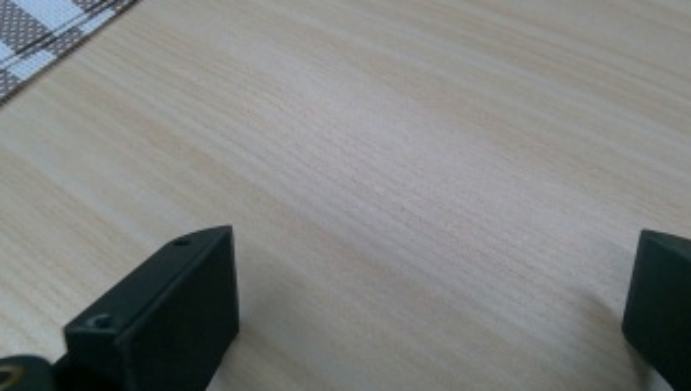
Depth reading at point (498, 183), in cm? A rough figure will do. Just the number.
12
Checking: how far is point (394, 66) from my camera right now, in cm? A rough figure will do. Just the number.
14
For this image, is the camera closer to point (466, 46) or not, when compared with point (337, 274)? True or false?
False
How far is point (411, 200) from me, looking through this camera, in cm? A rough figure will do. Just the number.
12
